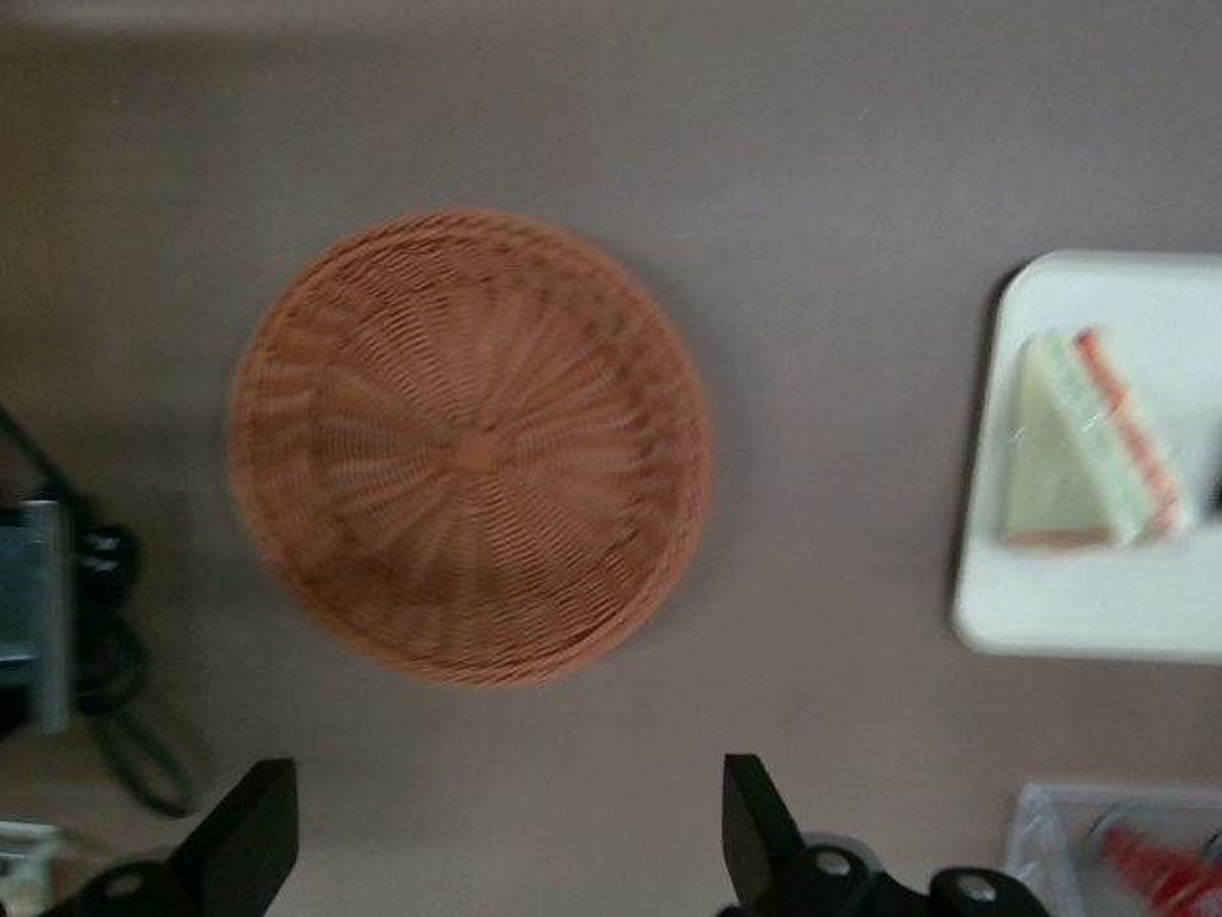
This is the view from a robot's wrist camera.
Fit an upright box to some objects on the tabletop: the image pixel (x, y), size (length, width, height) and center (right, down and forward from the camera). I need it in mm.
- brown wicker basket: [472, 446], [285, 284, 58], [-87, -3, 476] mm

